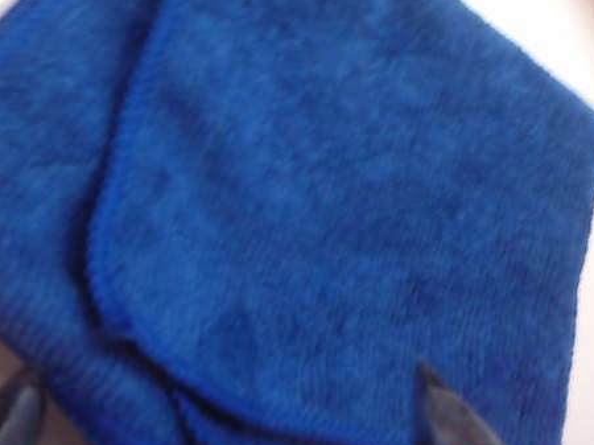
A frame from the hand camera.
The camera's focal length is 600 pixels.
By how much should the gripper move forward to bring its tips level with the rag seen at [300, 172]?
6.2 cm
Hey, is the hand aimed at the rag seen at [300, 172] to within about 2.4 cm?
yes
